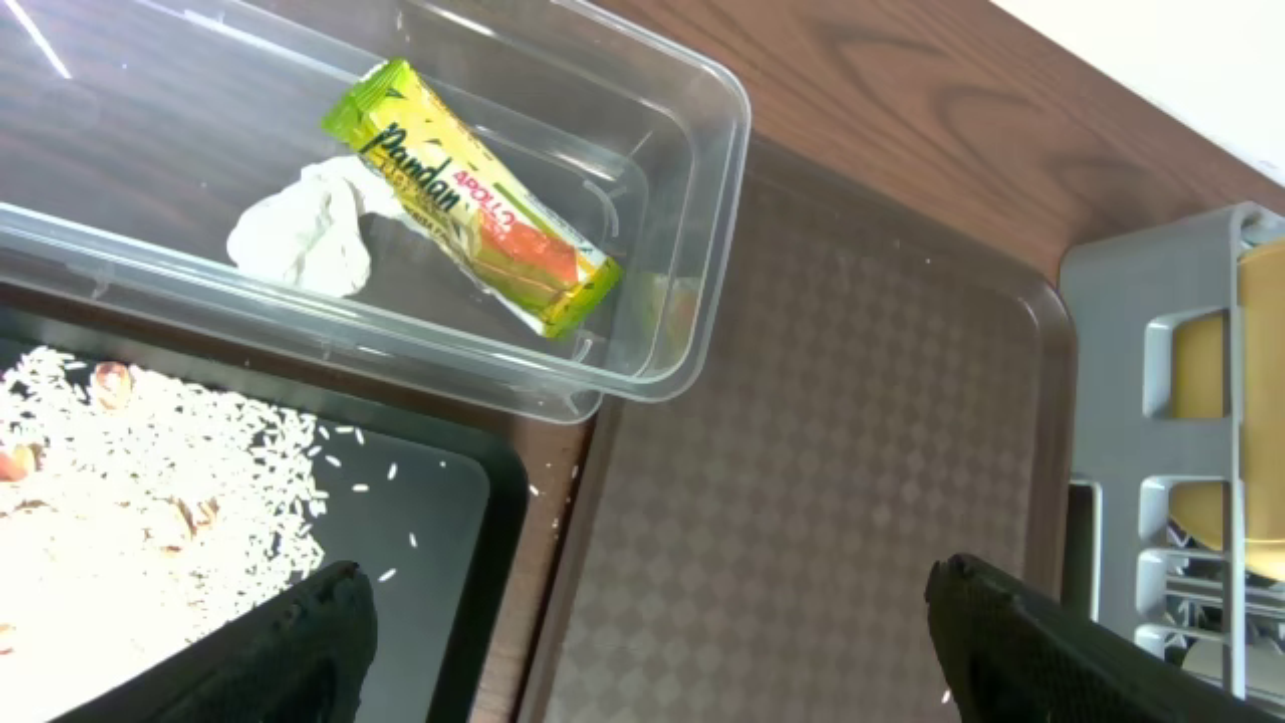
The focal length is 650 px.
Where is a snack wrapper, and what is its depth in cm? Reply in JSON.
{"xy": [472, 197], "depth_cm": 29.1}
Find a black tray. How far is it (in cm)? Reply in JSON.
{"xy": [452, 553], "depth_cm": 28.4}
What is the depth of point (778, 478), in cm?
34.7
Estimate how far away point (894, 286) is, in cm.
39.5
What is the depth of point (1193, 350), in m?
0.371
